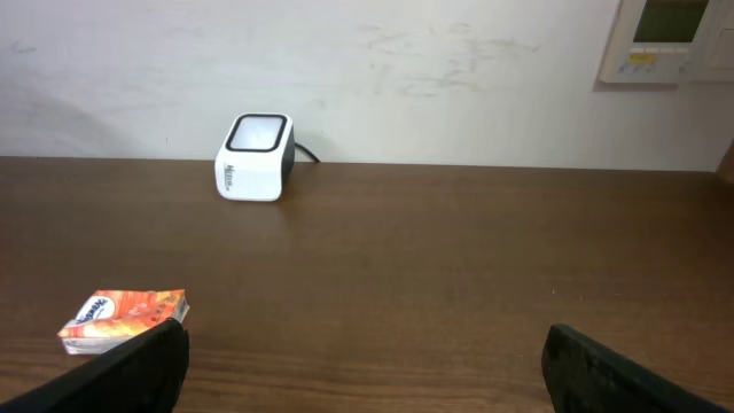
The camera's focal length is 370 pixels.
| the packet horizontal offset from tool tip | 19.4 cm left. |
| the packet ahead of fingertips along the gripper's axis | 15.5 cm. |
